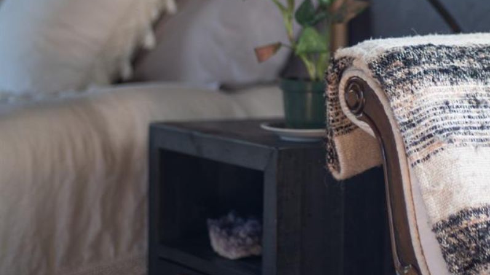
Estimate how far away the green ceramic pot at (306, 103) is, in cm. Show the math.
Edge pixels: (303, 77), (303, 129)
Actual size ≈ 8.9 cm
Apparent size = 129 − 77 = 52 px
Focal length ≈ 1220 px
Distance = focal length × actual size ÷ apparent size = 1220 × 8.9 ÷ 52 = 208.8 cm
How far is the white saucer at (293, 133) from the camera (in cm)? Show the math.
Edge pixels: (261, 129), (326, 136)
Actual size ≈ 11.0 cm
Apparent size = √((326 − 261)² + (136 − 129)²) = 65 px
Distance = focal length × actual size ÷ apparent size = 1220 × 11.0 ÷ 65 = 206.5 cm
